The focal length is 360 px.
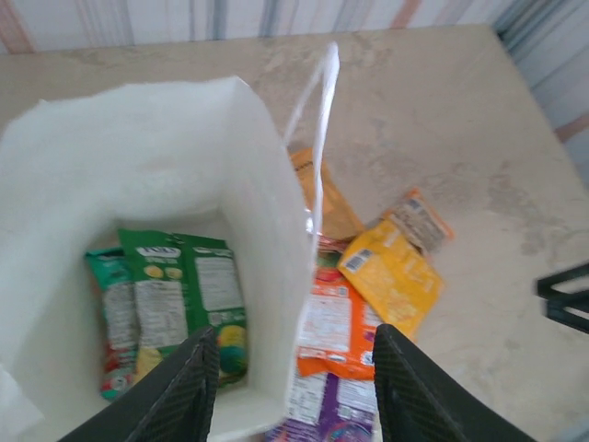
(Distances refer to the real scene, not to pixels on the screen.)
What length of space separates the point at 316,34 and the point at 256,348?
52.7 cm

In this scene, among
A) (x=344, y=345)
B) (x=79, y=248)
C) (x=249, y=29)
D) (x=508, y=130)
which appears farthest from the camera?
(x=508, y=130)

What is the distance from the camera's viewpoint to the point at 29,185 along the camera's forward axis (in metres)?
0.22

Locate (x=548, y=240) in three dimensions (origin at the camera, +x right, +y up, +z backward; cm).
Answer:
(43.0, -3.7, -59.3)

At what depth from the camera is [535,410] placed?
484 mm

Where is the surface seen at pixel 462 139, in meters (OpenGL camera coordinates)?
(0.300, 0.138, -0.624)

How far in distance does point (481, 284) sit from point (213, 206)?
1.334 ft

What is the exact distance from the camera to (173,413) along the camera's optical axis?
2.76 inches

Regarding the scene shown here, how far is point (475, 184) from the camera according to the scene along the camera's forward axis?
596 millimetres

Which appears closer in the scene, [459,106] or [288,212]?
[288,212]

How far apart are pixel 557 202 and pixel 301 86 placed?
0.49 m

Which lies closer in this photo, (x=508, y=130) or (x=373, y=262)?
(x=373, y=262)

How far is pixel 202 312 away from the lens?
14.28 inches

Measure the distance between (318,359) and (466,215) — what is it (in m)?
0.34

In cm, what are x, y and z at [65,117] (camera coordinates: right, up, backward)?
(-13.2, 5.9, -20.8)

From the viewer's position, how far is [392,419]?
83 millimetres

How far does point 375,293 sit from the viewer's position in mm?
437

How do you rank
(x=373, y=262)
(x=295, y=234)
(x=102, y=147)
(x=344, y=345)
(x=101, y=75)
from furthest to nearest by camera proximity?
(x=101, y=75), (x=373, y=262), (x=344, y=345), (x=102, y=147), (x=295, y=234)

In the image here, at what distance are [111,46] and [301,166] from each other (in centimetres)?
33.0

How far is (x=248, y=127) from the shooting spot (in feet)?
0.81

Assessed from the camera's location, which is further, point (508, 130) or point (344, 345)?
point (508, 130)

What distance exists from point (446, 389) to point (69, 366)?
1.003 feet

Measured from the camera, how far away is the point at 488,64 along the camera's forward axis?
71.4 cm
